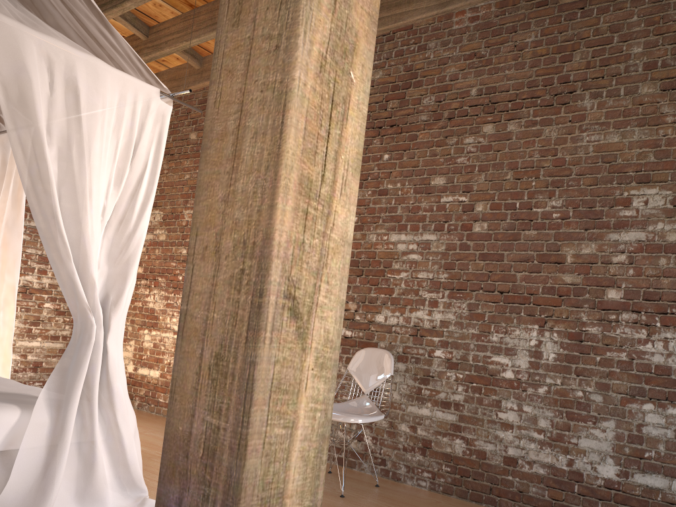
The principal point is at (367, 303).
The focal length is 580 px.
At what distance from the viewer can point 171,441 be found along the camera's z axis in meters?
1.37

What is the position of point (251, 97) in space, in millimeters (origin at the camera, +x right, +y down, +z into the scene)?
(-266, -473, 1334)

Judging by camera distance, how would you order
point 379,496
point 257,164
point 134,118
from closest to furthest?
point 257,164 → point 134,118 → point 379,496

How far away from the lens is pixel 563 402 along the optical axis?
11.3 feet

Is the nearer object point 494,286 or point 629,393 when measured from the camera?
point 629,393

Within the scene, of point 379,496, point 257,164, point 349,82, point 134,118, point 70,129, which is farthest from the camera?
point 379,496

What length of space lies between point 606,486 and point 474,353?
1.08 meters

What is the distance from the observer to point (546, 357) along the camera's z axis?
138 inches

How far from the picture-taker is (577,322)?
3.44 m

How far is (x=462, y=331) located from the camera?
385 cm

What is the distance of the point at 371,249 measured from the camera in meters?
4.33

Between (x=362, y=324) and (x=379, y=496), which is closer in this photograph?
(x=379, y=496)

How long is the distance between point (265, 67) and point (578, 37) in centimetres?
297

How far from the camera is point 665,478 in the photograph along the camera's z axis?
3094mm

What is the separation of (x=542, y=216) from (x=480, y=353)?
945 millimetres

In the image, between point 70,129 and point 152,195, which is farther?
point 152,195

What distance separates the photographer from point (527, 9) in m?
3.81

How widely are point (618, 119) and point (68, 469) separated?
3461mm

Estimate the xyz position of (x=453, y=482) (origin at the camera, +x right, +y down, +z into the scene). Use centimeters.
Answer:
(57, 115, 377)

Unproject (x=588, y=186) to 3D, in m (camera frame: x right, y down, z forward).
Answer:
(1.32, -0.70, 3.48)

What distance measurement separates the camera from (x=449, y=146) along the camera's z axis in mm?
4043

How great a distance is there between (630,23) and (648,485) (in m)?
2.65

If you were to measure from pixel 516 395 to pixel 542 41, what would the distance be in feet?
7.41
